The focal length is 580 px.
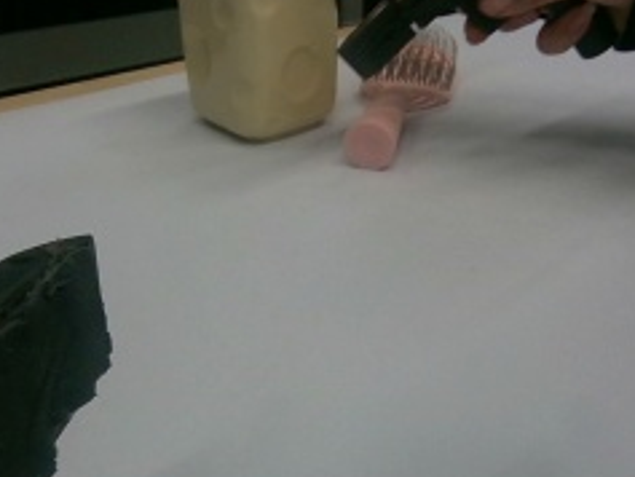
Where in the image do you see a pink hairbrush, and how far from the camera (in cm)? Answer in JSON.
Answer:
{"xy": [397, 105], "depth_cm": 37.7}

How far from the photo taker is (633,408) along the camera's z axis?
19.3 centimetres

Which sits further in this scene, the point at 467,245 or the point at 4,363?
the point at 467,245

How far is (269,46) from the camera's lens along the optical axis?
345 mm

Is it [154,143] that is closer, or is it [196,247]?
[196,247]

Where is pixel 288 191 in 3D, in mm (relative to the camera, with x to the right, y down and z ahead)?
(-16, -26, 325)

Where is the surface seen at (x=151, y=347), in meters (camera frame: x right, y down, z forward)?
(-0.062, 0.041, 0.221)

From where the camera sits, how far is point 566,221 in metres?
0.296

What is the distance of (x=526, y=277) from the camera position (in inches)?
10.08

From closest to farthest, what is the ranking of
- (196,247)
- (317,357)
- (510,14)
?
1. (317,357)
2. (196,247)
3. (510,14)

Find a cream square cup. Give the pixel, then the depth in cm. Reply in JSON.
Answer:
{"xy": [261, 38], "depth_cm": 34.0}

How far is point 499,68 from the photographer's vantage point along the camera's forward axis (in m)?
0.523

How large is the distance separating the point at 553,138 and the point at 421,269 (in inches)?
7.34

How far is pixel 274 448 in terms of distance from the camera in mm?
182

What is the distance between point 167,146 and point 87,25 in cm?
152.7

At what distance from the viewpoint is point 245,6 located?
0.329 m

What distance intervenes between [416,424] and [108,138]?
29.2 cm

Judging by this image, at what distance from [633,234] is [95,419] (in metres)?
0.257

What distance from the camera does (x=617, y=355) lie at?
0.214 m
